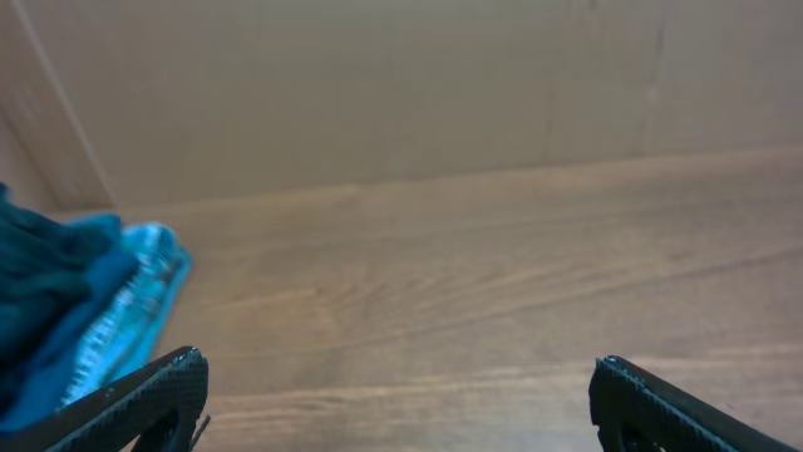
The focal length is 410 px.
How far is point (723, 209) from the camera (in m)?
0.472
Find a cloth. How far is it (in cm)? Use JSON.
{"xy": [121, 338], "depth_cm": 32.5}
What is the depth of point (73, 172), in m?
0.598
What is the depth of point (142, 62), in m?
0.532
